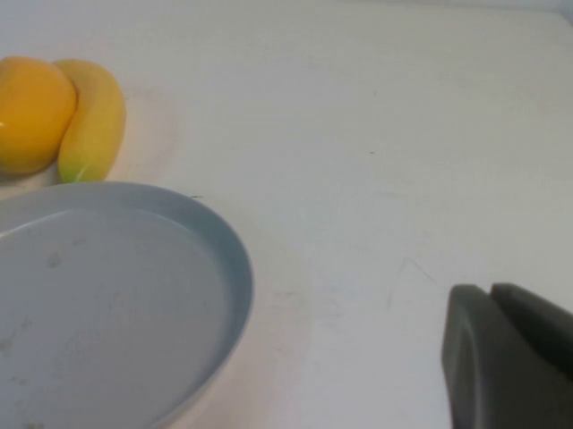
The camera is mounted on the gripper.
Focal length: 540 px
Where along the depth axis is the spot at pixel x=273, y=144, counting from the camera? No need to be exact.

46 cm

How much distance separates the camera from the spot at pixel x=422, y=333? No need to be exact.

32 cm

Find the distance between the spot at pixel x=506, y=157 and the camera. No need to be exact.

47 cm

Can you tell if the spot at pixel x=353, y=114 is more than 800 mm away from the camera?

No

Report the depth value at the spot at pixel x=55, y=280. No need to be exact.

33 cm

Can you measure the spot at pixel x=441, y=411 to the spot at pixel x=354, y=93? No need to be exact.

34 cm

